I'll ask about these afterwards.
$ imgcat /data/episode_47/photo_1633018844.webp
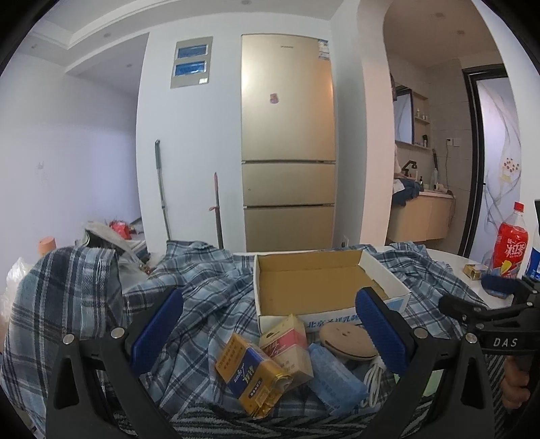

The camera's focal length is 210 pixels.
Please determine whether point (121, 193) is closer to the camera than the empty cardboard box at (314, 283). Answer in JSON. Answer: {"value": false}
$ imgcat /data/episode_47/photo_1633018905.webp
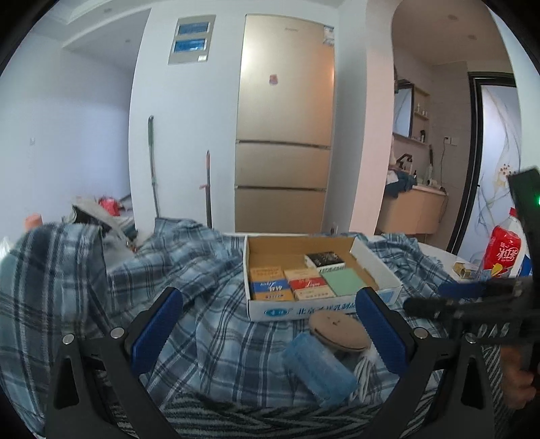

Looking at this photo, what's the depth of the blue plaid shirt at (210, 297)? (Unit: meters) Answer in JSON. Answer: {"value_m": 0.29}
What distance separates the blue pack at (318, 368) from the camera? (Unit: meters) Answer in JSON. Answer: {"value_m": 0.16}
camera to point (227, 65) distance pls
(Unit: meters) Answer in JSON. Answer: {"value_m": 1.20}
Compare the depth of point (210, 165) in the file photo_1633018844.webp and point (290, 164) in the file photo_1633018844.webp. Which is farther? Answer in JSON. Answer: {"value": "point (210, 165) in the file photo_1633018844.webp"}
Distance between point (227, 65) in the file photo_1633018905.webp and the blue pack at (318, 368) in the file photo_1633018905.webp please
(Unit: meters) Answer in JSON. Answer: {"value_m": 1.76}
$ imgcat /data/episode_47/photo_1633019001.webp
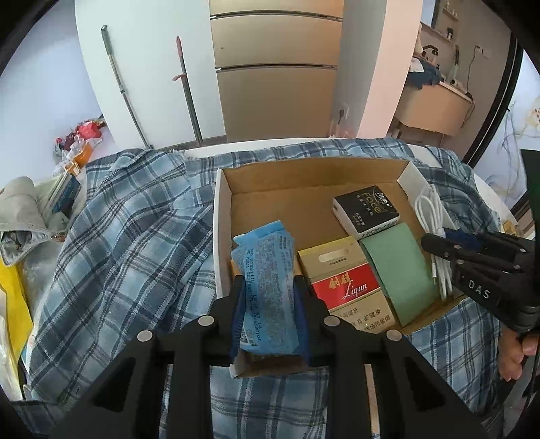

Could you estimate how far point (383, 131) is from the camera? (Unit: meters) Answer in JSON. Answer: {"value_m": 1.10}
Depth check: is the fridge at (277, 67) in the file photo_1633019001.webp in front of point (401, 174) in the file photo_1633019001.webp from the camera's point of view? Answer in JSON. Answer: {"value": false}
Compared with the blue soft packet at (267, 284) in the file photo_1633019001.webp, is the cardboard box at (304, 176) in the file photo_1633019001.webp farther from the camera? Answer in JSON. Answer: {"value": true}
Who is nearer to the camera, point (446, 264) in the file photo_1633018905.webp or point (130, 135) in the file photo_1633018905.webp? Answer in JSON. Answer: {"value": "point (446, 264) in the file photo_1633018905.webp"}
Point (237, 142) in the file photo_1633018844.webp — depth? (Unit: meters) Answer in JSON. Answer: {"value_m": 1.48}
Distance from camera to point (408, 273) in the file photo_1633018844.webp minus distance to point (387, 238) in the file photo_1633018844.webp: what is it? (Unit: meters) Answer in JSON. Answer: {"value_m": -1.09}
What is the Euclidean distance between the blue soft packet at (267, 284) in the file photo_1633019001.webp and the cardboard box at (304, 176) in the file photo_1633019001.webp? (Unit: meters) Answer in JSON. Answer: {"value_m": 0.15}
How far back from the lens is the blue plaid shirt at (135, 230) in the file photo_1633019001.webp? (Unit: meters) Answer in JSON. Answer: {"value_m": 0.18}
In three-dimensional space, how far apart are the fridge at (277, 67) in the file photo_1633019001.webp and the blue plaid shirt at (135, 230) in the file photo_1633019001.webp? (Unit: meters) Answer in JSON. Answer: {"value_m": 0.83}
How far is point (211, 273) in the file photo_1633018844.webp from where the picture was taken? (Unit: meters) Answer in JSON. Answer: {"value_m": 0.38}
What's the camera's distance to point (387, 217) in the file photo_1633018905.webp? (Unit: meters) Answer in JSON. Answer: {"value_m": 1.41}
